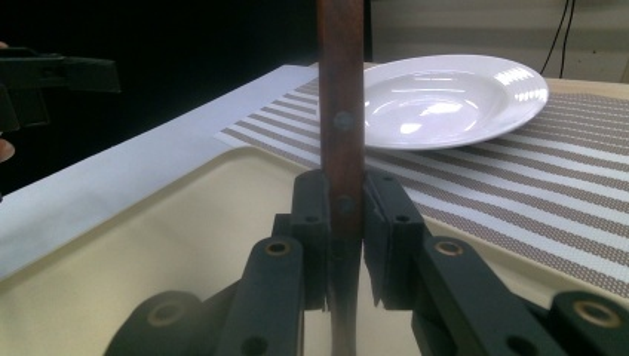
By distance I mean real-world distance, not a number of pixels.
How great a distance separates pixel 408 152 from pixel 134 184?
295mm

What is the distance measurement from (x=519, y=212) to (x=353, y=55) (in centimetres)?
18.9

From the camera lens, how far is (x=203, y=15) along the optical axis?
765 millimetres

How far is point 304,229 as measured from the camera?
0.233 ft

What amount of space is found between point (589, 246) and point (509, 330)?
0.623 ft

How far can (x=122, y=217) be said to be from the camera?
29.0cm

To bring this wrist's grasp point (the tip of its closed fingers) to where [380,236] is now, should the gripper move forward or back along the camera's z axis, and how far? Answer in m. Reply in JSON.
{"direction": "back", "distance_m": 0.035}

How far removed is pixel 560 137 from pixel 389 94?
17.5 centimetres

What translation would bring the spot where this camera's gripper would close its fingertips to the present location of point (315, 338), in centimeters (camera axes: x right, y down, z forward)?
(-0.8, 8.0, 6.0)

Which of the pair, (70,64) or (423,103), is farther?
(423,103)

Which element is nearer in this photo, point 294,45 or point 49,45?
point 49,45

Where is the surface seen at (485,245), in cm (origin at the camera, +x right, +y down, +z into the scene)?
(9.9, 3.9, 18.5)

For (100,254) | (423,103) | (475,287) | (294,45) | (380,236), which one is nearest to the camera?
(475,287)

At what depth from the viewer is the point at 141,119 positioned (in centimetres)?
72.5

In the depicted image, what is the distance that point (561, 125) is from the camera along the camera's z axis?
28.3cm

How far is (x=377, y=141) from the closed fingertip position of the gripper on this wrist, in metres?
0.163

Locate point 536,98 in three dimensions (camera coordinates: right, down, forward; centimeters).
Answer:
(18.4, -6.5, 26.5)

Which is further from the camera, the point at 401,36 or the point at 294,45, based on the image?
the point at 401,36

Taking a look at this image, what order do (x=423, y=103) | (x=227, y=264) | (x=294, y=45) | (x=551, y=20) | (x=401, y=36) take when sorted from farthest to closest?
(x=401, y=36) → (x=551, y=20) → (x=294, y=45) → (x=423, y=103) → (x=227, y=264)

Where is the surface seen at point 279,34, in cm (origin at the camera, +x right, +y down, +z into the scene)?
(-9.9, -41.3, 93.1)

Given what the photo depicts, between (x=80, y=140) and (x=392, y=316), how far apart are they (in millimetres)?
725

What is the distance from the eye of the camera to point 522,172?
0.246 m

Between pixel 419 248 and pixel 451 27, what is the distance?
1.512 meters

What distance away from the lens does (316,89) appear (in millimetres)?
471

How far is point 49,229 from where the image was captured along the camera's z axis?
0.319 meters

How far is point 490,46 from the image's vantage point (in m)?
1.278

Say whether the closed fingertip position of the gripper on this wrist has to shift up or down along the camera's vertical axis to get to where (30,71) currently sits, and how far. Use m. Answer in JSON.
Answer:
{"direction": "up", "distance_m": 0.081}
